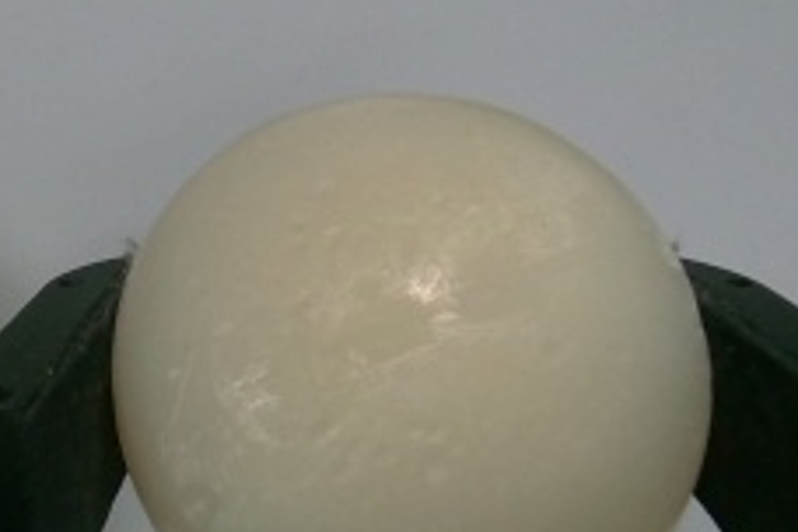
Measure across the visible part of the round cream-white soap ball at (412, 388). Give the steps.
Real size ≈ 6.1 cm
Opposite edges: (117, 388), (708, 388)
Size in pixels = 708 - 117 = 591 px
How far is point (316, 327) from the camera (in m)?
0.072
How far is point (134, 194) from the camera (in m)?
0.219
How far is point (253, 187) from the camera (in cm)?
8.2
